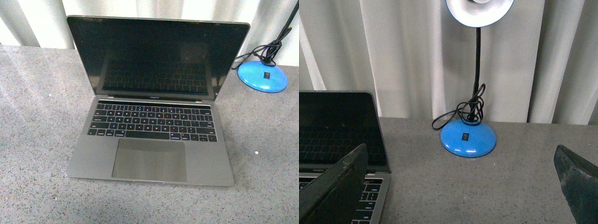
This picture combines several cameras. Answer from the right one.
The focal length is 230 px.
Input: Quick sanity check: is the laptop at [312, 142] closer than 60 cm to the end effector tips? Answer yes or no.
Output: yes
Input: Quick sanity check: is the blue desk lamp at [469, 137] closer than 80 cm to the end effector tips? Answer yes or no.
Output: yes
